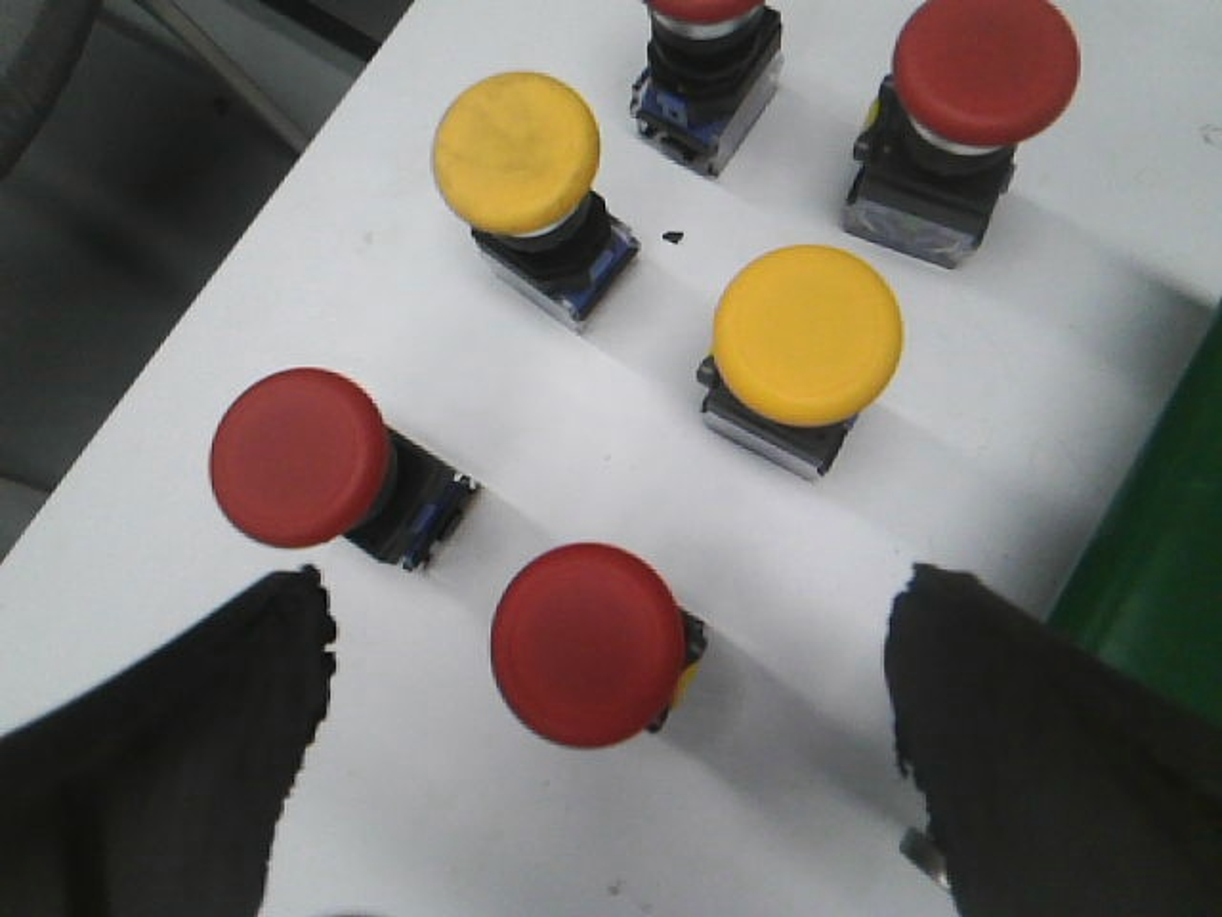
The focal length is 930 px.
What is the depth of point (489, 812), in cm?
25.6
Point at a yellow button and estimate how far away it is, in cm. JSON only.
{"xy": [808, 325], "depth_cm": 21.1}
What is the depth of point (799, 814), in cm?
25.0
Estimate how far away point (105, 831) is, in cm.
7.0
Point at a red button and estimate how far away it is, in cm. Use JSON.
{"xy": [298, 444], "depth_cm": 20.6}
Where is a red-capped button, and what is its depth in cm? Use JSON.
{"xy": [986, 67], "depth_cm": 21.7}
